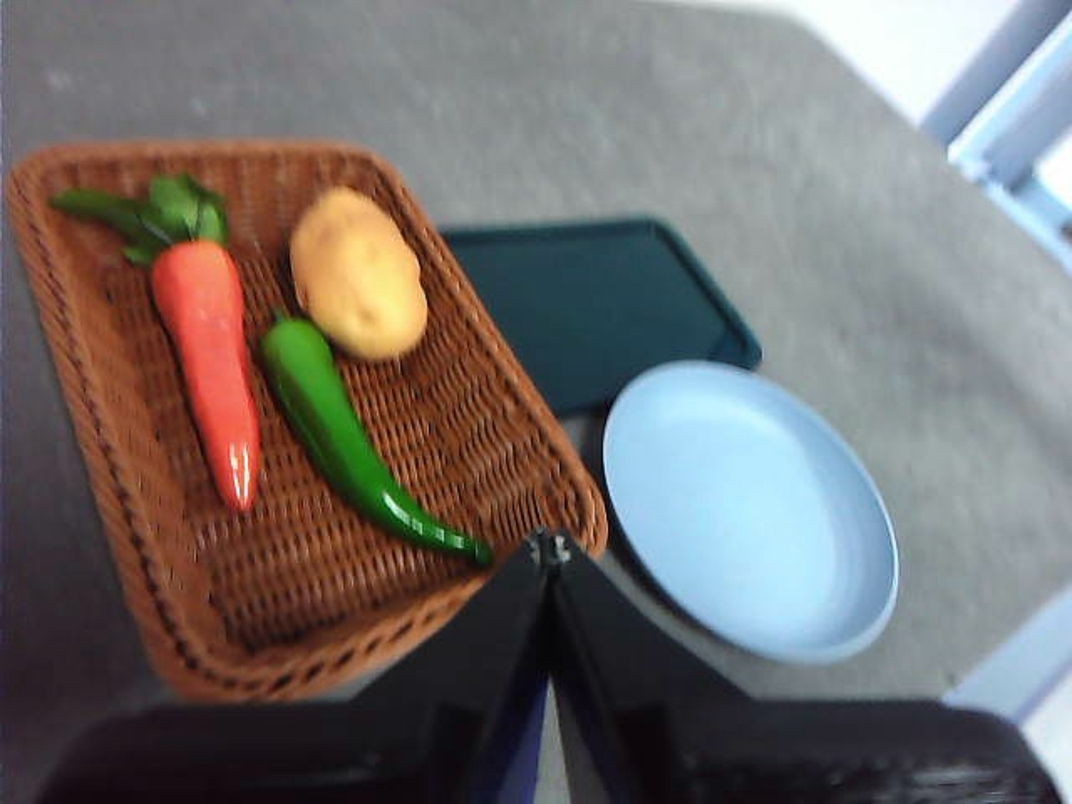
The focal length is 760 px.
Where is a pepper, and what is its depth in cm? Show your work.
Location: (344, 439)
Edge pixels: (266, 335), (436, 548)
Apparent size = sqrt((436 - 266)**2 + (548 - 335)**2) = 273 px
Real size ~ 13.4 cm
Depth = focal length * real size / apparent size = 760 * 13.4 / 273 = 37.3 cm
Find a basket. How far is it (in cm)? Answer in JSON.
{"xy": [101, 419], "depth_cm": 30.1}
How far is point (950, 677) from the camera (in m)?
0.464
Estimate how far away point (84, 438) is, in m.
0.296
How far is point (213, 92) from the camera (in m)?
0.524
